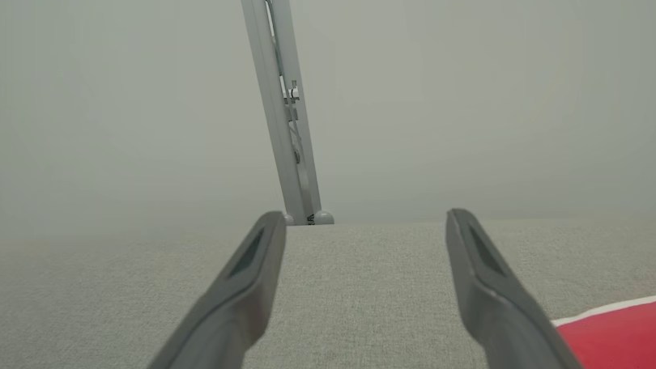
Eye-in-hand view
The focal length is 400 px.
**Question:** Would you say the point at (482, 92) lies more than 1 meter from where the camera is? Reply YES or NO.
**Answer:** NO.

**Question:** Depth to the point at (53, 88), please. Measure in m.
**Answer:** About 0.799 meters from the camera.

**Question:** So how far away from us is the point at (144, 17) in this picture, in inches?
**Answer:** The depth is 27.7 inches.

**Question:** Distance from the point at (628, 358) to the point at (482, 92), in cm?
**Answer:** About 52.1 centimeters.

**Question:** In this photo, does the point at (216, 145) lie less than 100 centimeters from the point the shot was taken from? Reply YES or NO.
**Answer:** YES.

